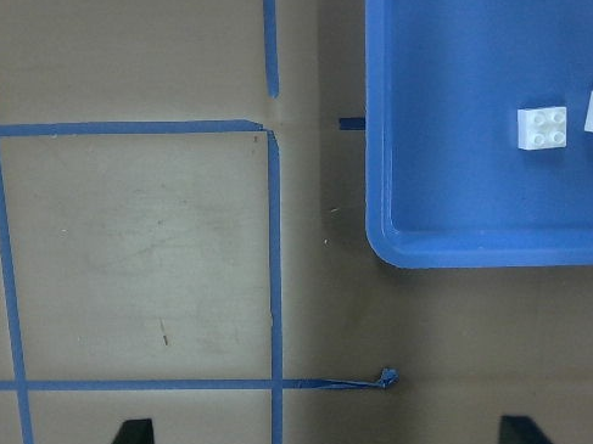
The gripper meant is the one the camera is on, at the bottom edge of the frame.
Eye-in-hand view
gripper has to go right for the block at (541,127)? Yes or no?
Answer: yes
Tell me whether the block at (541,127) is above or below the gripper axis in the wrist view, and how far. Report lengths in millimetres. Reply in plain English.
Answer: Target offset 99 mm up.
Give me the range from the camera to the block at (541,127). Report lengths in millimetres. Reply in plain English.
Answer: Depth: 453 mm.
